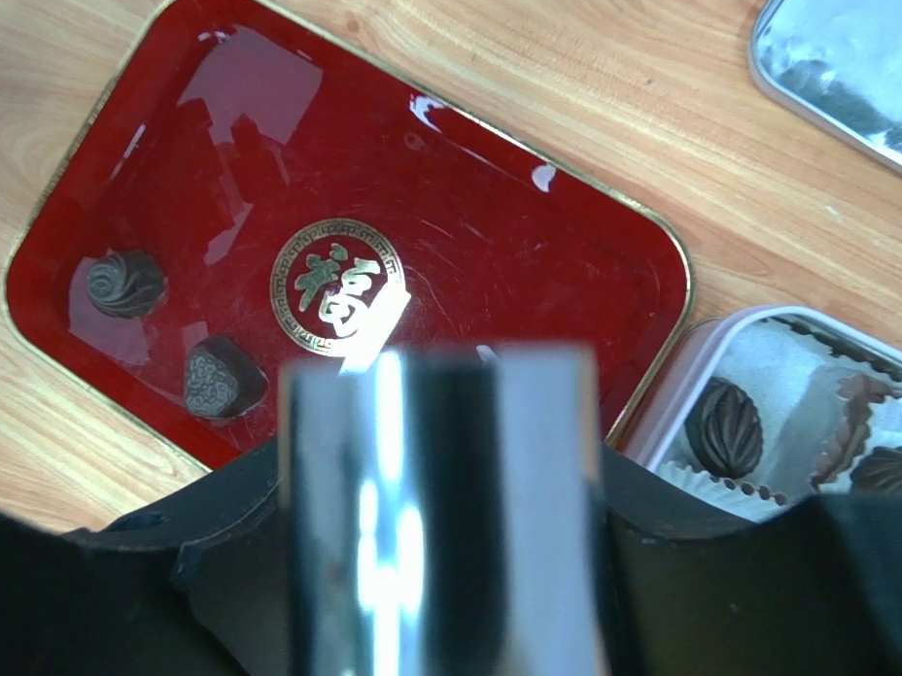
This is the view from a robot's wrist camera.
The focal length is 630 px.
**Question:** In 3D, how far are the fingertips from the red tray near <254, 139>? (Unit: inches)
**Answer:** The fingertips are 6.5 in from the red tray near <254, 139>.

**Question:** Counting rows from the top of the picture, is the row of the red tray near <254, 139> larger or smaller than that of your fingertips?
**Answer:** The row number is smaller for the red tray near <254, 139>.

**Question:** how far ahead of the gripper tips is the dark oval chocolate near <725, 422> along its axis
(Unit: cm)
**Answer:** 3.0 cm.

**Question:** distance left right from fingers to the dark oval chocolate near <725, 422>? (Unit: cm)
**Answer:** Just about 9.9 cm right.

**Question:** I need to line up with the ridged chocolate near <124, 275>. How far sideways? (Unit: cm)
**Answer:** Maybe 12.2 cm left.

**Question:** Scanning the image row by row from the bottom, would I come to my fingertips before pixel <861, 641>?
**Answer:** No.

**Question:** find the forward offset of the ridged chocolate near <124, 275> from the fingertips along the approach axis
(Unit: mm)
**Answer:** Around 93 mm forward.

